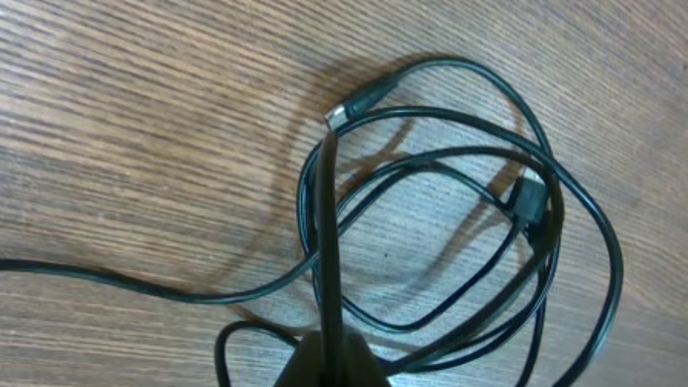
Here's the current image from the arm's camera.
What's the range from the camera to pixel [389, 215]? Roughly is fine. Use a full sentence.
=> The distance between the lens and pixel [389, 215] is 8 inches.
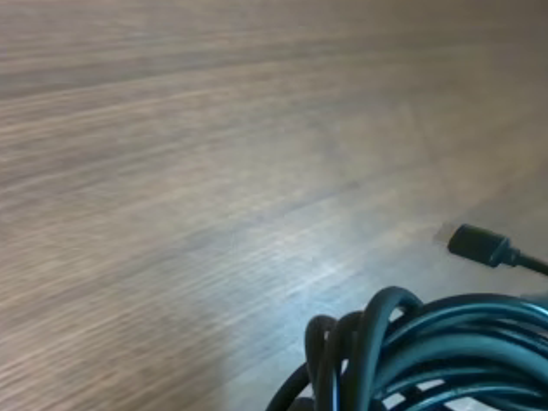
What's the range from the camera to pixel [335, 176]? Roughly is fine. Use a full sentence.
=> The distance between the lens and pixel [335, 176] is 15 inches.
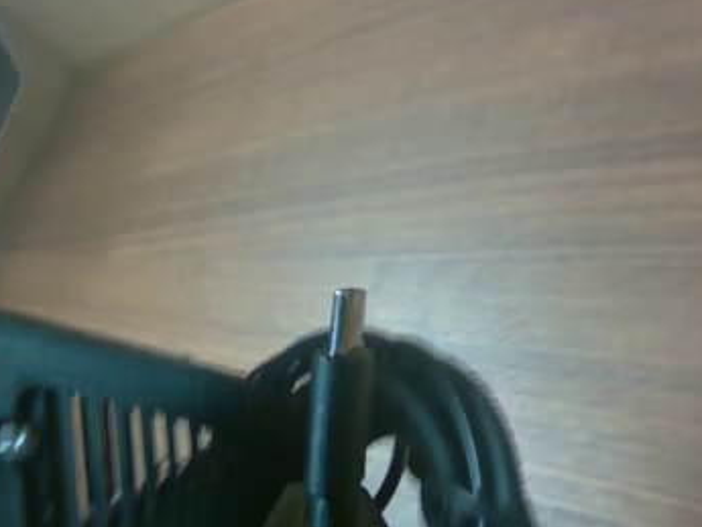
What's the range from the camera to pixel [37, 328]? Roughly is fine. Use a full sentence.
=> The distance between the lens and pixel [37, 328] is 5 inches.
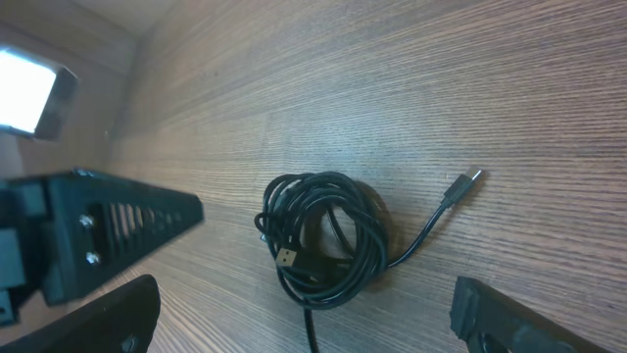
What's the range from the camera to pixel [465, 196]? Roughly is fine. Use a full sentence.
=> The distance between the lens and pixel [465, 196] is 7 inches.
